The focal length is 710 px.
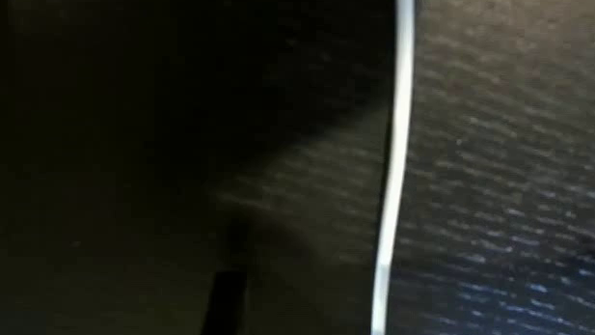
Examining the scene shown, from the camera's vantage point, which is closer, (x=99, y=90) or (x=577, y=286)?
(x=99, y=90)

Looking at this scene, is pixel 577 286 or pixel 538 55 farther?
pixel 577 286

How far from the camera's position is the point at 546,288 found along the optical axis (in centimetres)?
17.1

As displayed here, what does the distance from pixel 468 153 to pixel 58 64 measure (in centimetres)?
8.9

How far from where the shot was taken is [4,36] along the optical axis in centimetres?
14.4

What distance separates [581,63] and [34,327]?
0.455 feet

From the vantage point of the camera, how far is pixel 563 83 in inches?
5.98

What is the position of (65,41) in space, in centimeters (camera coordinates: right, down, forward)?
(-4.6, -2.5, 14.5)

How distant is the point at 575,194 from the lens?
0.530ft

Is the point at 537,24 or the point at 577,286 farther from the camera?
the point at 577,286

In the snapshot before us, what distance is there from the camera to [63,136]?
0.152 metres

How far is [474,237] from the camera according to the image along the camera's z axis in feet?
0.541

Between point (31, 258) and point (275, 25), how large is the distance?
0.077 m

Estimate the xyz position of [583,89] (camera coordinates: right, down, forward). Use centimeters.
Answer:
(6.2, -1.7, 15.3)

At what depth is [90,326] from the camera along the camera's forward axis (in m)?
0.170

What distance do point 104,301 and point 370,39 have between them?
0.087 meters

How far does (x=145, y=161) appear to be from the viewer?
15.5 centimetres

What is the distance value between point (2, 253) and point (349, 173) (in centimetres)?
8.1

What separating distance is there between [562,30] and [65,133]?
106 millimetres

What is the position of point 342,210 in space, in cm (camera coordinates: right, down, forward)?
(1.0, 1.0, 16.1)

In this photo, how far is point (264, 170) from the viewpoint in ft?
0.514
